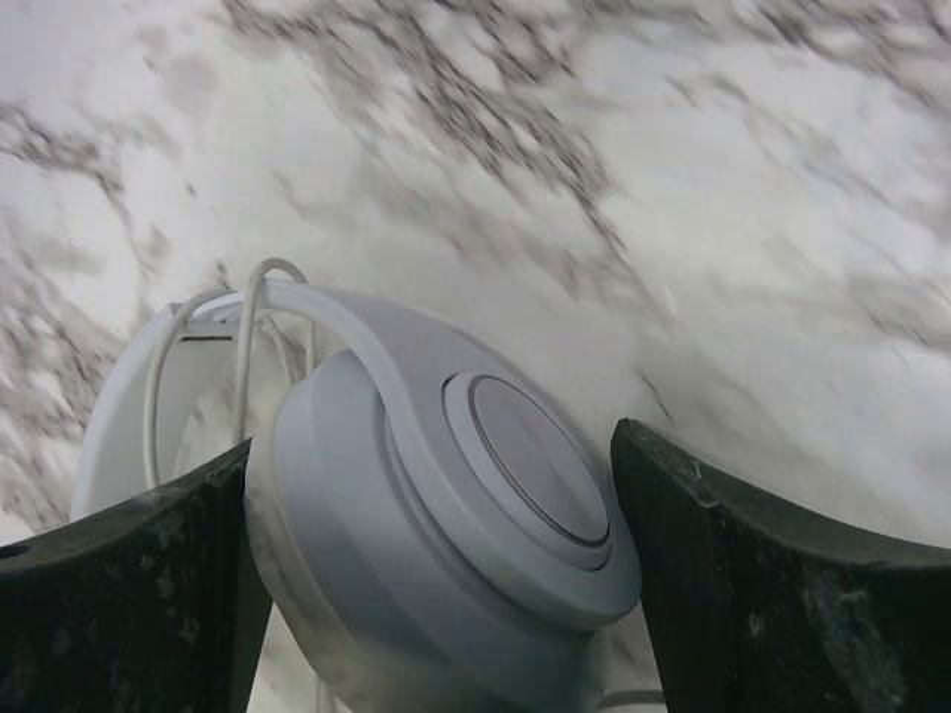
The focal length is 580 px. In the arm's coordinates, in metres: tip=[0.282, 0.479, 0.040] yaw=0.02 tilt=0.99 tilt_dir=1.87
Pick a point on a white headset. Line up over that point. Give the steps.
White headset: pixel (370, 334)
Spot straight below the gripper: (457, 437)
Gap right in the picture ≈ -0.002 m
Gap up in the picture ≈ 0.023 m
Picture right, in the arm's axes = (cos(yaw), sin(yaw)) = (cos(0.02), sin(0.02)) = (1.000, 0.020)
Picture up, in the arm's axes = (-sin(yaw), cos(yaw)) = (-0.020, 1.000)
Move = gap right * picture right + gap up * picture up = -0.002 * (1.000, 0.020) + 0.023 * (-0.020, 1.000) = (-0.002, 0.023) m
New position = tip + move = (0.282, 0.479) + (-0.002, 0.023) = (0.280, 0.502) m
Length of the move = sqrt((-0.002)^2 + 0.023^2) = 0.023 m
Already lined up (within 0.02 m)? 0.023 >= 0.02, so no
